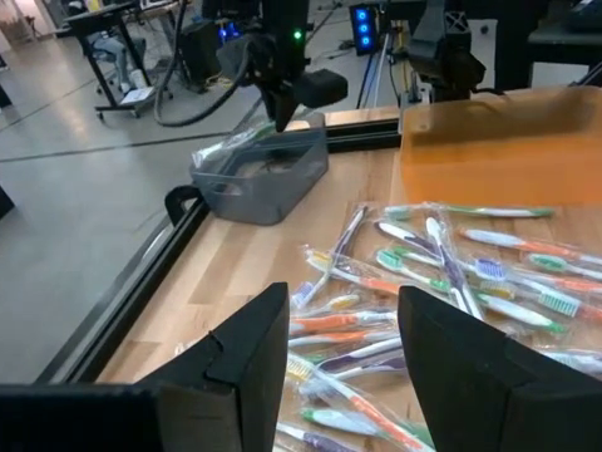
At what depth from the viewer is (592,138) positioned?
53.4 centimetres

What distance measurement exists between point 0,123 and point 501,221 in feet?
19.533

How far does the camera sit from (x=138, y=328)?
45.4 cm

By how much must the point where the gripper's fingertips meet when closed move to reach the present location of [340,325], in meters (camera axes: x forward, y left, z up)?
(0.265, -0.025, -0.072)

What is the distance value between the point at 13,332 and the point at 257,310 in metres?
2.282

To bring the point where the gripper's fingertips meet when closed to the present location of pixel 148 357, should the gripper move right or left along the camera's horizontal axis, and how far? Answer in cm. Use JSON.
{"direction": "left", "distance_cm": 16.8}

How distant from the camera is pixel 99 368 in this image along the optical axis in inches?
16.22

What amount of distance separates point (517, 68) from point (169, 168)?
8.372 ft

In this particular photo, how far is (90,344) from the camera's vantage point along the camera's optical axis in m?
0.425

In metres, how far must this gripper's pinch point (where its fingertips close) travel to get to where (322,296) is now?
0.319

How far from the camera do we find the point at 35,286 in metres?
2.140

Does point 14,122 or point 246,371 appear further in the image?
point 14,122

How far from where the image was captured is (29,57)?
5.824m

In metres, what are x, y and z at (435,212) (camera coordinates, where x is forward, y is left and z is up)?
(0.447, -0.149, 0.014)

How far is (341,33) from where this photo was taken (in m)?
4.848

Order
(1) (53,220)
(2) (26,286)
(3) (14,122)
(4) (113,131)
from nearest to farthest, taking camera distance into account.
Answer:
(2) (26,286), (1) (53,220), (4) (113,131), (3) (14,122)

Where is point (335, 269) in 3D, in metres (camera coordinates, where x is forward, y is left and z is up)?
(0.446, -0.038, -0.048)

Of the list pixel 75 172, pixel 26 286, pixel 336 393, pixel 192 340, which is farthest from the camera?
pixel 75 172

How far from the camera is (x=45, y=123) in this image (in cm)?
455.3

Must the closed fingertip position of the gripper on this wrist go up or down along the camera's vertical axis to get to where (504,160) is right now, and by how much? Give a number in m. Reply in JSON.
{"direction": "up", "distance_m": 0.093}

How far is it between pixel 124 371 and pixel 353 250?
27.4 cm

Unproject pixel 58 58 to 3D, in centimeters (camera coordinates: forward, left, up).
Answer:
(581.4, 346.1, 238.8)

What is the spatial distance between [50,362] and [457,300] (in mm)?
1829

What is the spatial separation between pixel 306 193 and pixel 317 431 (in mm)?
353

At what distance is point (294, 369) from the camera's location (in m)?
0.326

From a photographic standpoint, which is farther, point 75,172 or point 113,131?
point 113,131

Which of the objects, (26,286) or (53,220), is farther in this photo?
(53,220)
